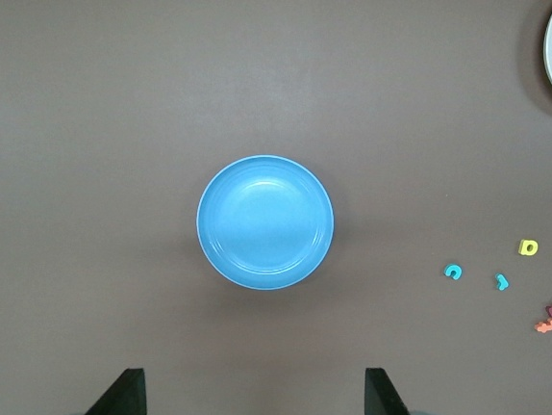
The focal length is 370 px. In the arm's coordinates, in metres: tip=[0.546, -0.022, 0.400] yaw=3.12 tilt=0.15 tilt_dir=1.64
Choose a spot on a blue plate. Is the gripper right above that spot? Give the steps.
Blue plate: pixel (264, 223)
Going straight down, the gripper lands at: (269, 214)
Offset right in the image ≈ -0.007 m
Offset up in the image ≈ -0.014 m
Image right, in the arm's axes = (cos(yaw), sin(yaw)) = (cos(3.12), sin(3.12)) = (-1.000, 0.022)
Image up, in the arm's axes = (-sin(yaw), cos(yaw)) = (-0.022, -1.000)
Move = offset right × image right + offset up × image up = -0.007 × (-1.000, 0.022) + (-0.014) × (-0.022, -1.000) = (0.007, 0.014) m
Goal = tip + move = (0.546, -0.022) + (0.007, 0.014) = (0.553, -0.008) m
Length of the move = √(0.007² + 0.014²) = 0.016 m
Lined up (within 0.02 m)? 0.016 < 0.02, so yes
